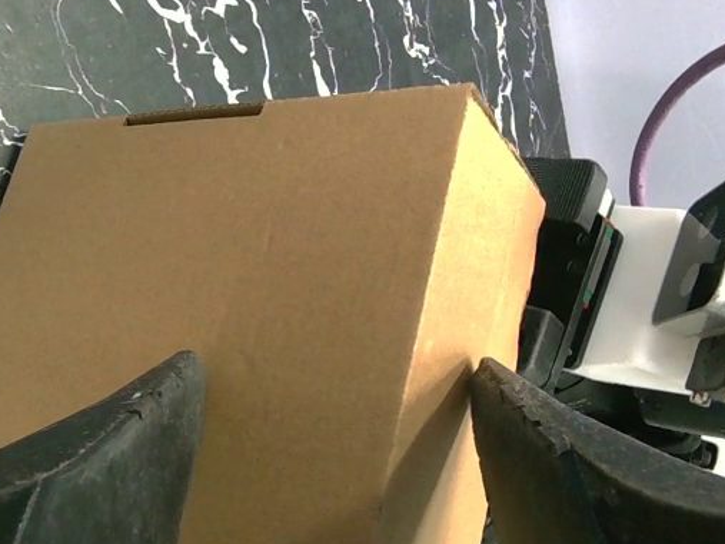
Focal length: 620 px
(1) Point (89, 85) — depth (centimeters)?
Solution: ~25.7 cm
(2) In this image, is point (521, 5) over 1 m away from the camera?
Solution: No
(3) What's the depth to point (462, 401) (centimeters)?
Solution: ~14.9 cm
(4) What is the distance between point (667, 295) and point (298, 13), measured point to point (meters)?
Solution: ~0.257 m
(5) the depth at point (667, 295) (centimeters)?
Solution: ~18.8 cm
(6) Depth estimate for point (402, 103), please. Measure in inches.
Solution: ~5.7 in
